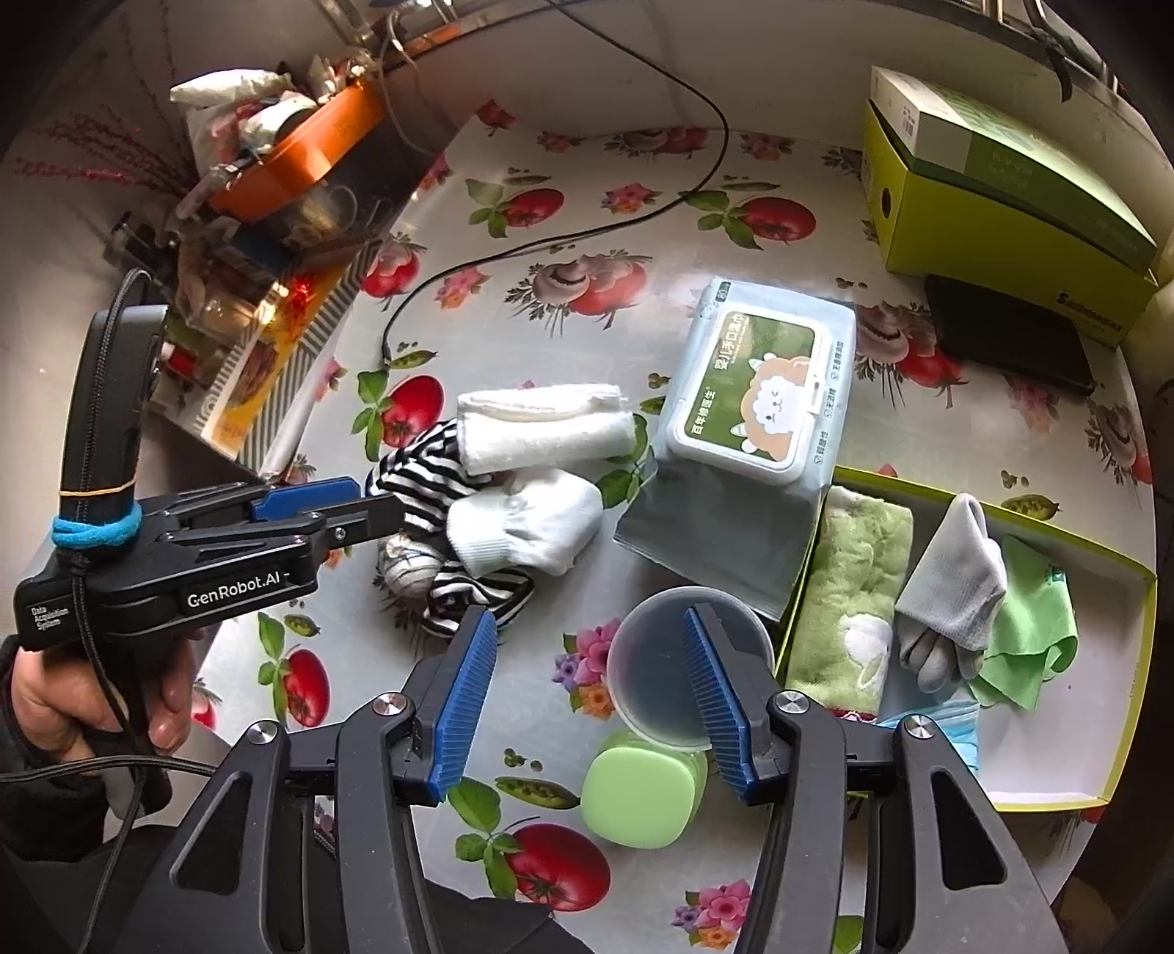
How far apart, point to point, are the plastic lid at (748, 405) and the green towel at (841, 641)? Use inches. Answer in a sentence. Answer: The direct distance between the plastic lid at (748, 405) and the green towel at (841, 641) works out to 4.5 in.
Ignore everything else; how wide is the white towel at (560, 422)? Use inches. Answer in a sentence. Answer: From the image, the width of the white towel at (560, 422) is estimated at 1.8 in.
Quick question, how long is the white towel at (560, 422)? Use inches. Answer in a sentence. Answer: The object referred to as the white towel at (560, 422) is roughly 4.1 in long.
